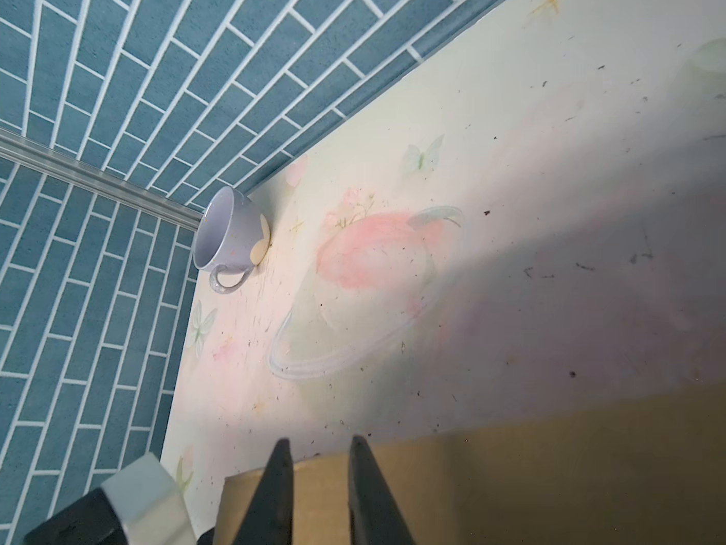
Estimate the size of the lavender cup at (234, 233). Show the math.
Real span: about 11.2 cm
Endpoints: (209, 273), (254, 203)
Span in the image = sqrt((254 - 209)^2 + (273 - 203)^2) = 83 px
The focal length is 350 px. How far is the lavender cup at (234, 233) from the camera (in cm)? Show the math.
Distance = focal length * real span / span in the image = 350 * 11.2 / 83 = 47.2 cm
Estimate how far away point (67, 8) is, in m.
0.40
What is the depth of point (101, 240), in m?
0.68
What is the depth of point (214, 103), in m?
0.51
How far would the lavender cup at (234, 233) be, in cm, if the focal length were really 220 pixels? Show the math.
Distance = focal length * real span / span in the image = 220 * 11.2 / 83 = 29.7 cm
